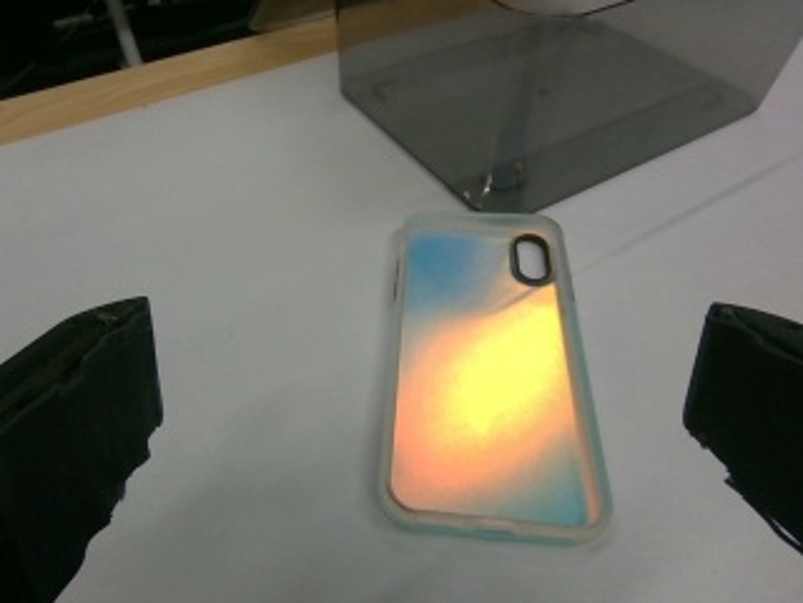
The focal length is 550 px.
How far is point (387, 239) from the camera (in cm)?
26.3
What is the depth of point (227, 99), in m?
0.345
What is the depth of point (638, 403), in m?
0.206
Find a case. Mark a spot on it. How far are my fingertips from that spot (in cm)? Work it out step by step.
Where the fingertips would meet: at (417, 338), depth ~ 11.4 cm
Case: at (485, 388), depth ~ 21.0 cm
Ahead = object depth - fingertip depth = 21.0 - 11.4 = 9.6 cm
Right of the fingertips ~ 3.4 cm
Down from the fingertips ~ 2.6 cm
Straight-line distance = sqrt(ahead**2 + right**2 + down**2) = sqrt(9.6**2 + 3.4**2 + 2.6**2) = 10.5 cm
